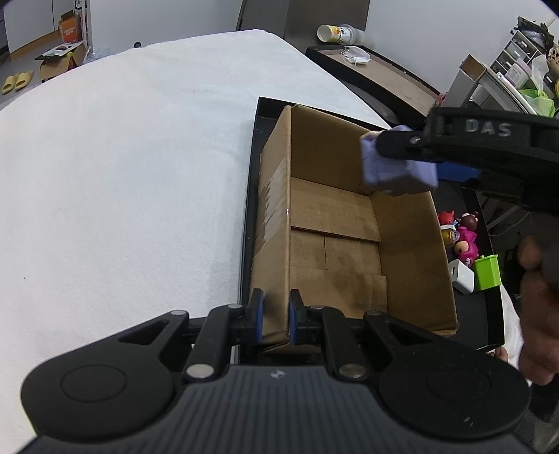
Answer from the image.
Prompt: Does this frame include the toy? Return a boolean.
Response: True

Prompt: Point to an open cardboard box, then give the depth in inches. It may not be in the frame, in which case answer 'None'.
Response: 349,223, 11.0 in

